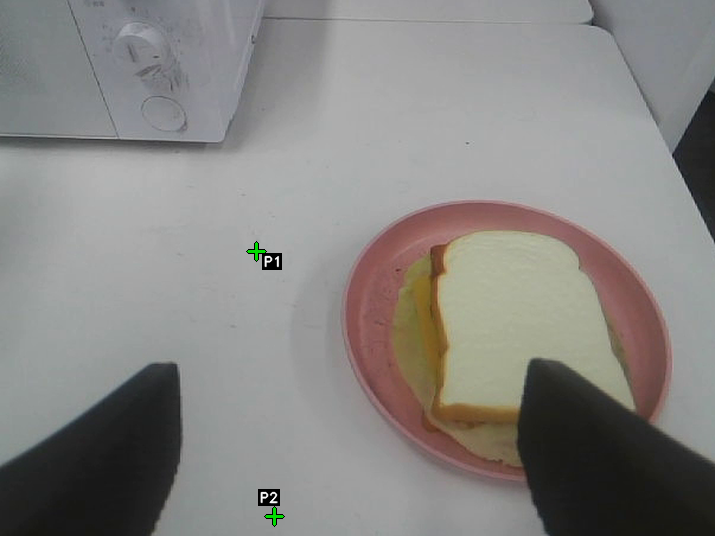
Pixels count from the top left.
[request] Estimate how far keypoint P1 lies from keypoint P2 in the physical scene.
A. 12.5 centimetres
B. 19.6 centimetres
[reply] B
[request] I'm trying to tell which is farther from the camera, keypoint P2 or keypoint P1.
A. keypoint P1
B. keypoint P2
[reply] A
